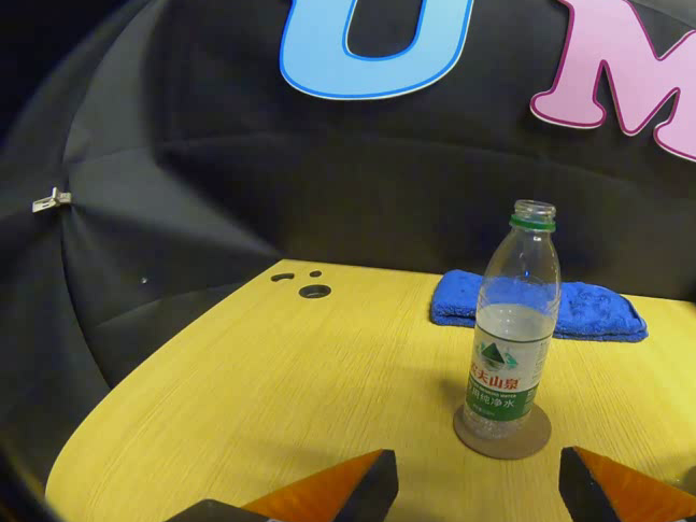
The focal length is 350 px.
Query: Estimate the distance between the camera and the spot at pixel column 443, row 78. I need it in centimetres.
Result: 42.4 centimetres
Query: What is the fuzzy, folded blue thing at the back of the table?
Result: A folded cloth or towel
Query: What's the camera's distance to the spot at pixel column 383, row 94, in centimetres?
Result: 45.5 centimetres
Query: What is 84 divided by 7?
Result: 12
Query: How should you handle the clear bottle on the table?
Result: Grip it gently and keep it upright, because it has no cap and could spill.
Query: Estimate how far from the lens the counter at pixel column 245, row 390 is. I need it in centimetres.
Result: 35.3 centimetres
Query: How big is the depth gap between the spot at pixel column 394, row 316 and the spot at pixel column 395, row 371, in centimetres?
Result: 11.6 centimetres
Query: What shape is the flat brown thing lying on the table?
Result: Round, like a disc
